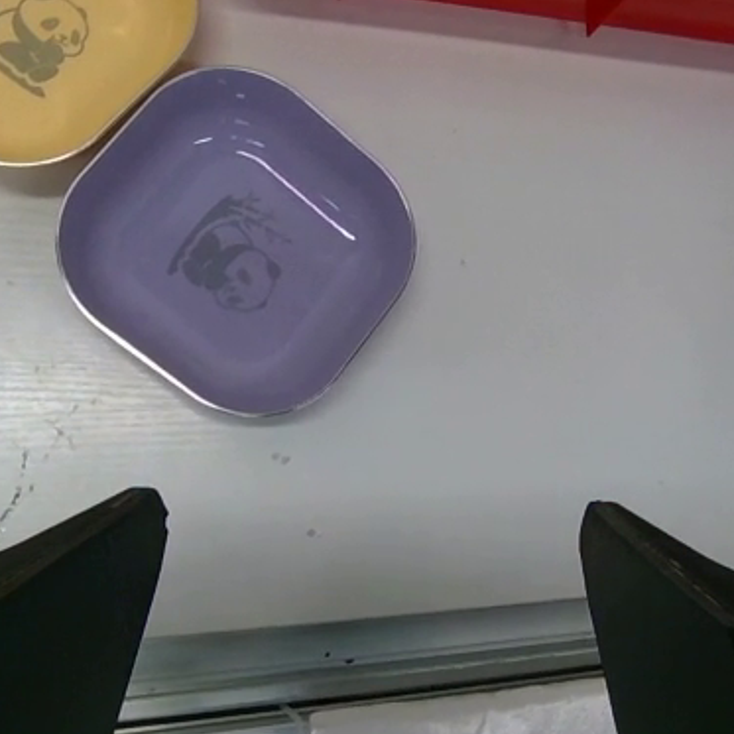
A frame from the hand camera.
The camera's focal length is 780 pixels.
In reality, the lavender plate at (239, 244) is 14.4 centimetres wide.
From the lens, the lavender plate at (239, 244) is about 38.2 centimetres away.
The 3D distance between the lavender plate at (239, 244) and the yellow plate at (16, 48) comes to 13.5 centimetres.
